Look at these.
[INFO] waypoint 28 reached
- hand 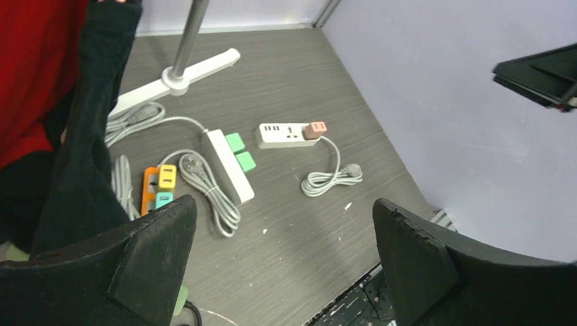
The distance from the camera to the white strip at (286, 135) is 0.69 metres.
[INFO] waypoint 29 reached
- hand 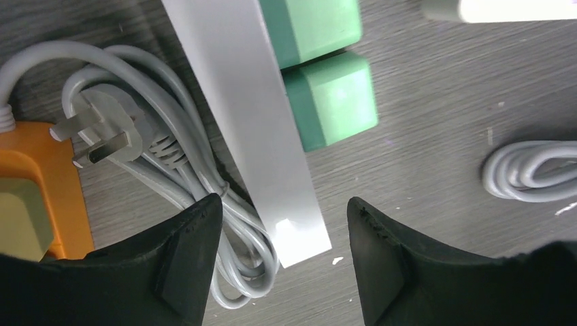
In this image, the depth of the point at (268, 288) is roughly 0.19 metres.
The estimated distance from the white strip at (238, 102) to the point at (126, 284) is 0.07 metres.
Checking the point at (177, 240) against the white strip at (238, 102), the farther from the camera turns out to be the white strip at (238, 102).
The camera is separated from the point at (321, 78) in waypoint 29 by 0.14 metres.
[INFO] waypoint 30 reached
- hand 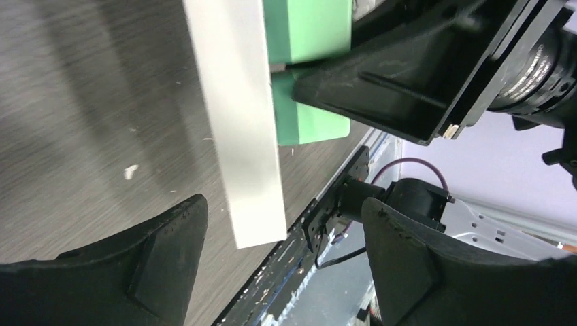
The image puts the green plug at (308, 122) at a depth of 0.16 metres.
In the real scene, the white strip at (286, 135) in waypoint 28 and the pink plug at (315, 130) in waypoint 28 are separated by 0.07 metres, point to point.
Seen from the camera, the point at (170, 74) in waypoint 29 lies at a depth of 0.14 metres.
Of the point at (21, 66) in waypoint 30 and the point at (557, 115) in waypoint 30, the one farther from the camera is the point at (557, 115) in waypoint 30.
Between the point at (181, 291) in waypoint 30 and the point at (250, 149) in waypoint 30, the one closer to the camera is the point at (181, 291) in waypoint 30.
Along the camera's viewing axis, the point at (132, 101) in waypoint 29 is 0.12 metres out.
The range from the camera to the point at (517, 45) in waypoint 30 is 0.13 metres.
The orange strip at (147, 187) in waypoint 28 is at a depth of 0.50 metres.
